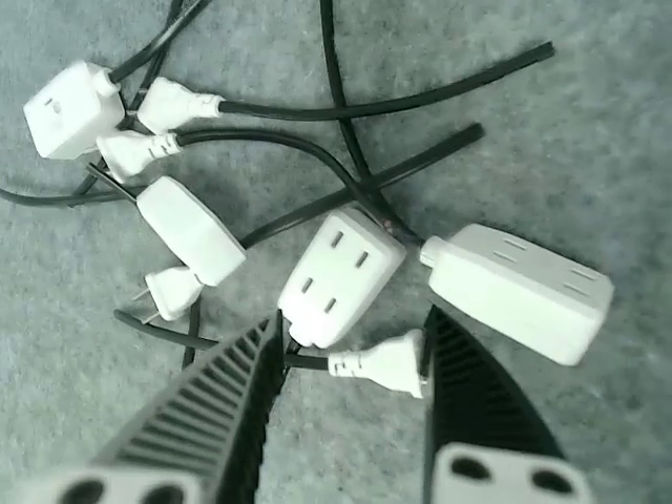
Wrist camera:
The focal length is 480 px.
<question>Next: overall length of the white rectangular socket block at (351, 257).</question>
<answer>2.1 in</answer>
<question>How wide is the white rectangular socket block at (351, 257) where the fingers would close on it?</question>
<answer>1.2 in</answer>
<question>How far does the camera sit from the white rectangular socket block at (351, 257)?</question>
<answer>6.7 in</answer>
